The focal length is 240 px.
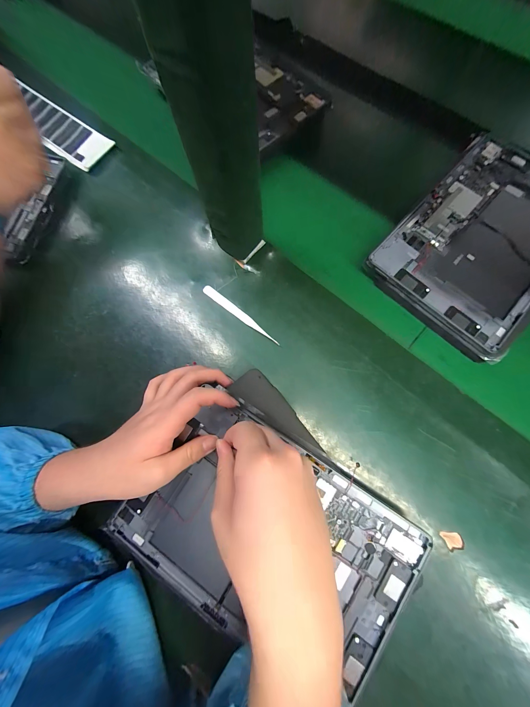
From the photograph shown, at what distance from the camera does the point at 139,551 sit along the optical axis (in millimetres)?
224

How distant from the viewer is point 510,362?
0.819ft

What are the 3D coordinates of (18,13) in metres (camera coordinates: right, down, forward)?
(-0.620, -0.855, 0.596)

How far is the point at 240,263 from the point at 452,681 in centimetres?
44.8

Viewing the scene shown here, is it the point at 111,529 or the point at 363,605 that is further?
the point at 111,529

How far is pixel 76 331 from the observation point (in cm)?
30.1

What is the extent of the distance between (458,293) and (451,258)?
4.4 centimetres

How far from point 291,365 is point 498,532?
251mm

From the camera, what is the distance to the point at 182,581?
0.716 ft

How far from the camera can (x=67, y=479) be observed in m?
0.198

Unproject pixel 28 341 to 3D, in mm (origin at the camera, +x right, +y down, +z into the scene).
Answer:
(-297, -15, 297)

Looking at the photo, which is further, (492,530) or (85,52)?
(85,52)

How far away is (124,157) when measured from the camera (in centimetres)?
35.6

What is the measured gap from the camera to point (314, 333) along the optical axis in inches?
10.76

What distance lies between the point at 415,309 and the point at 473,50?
568mm

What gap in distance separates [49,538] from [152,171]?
444 mm

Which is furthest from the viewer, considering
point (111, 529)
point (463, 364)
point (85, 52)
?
point (85, 52)

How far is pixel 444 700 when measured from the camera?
7.94 inches

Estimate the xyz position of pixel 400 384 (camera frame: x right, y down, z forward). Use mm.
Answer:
(144, 33, 252)

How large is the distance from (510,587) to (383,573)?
0.121 meters

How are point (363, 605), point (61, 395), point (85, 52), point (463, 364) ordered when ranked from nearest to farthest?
point (363, 605) → point (463, 364) → point (61, 395) → point (85, 52)

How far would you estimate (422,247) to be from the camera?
0.881ft

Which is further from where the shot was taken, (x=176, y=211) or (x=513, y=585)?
(x=176, y=211)
